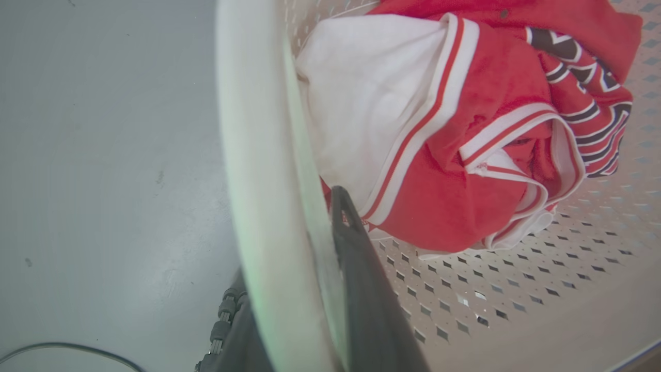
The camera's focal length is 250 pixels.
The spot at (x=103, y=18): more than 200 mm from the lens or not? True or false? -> true
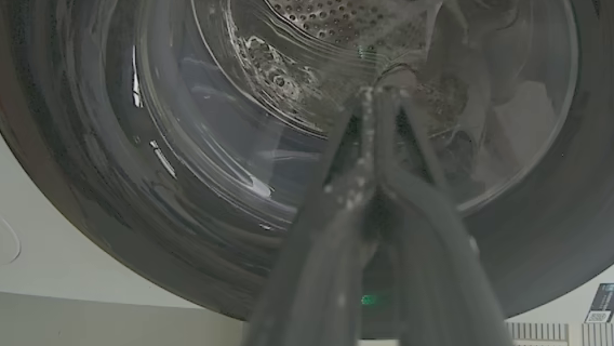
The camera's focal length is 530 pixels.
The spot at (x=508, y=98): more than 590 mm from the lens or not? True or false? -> false
